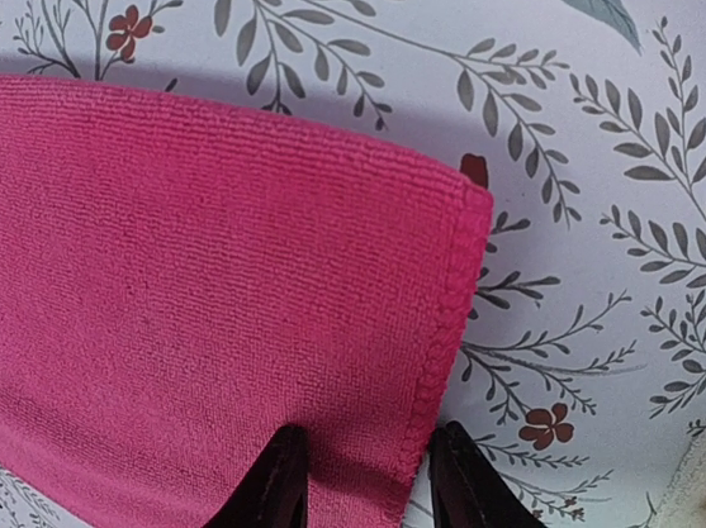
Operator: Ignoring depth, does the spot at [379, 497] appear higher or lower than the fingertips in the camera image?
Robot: In the camera image, the spot at [379, 497] appears lower than the fingertips.
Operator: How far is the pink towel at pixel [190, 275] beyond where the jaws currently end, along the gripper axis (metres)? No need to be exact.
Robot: Around 0.01 metres to go.
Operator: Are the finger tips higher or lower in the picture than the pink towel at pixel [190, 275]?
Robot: The finger tips are lower in the picture.
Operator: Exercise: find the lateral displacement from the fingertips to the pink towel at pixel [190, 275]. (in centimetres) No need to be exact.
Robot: For the pink towel at pixel [190, 275]: 4 centimetres to the left.
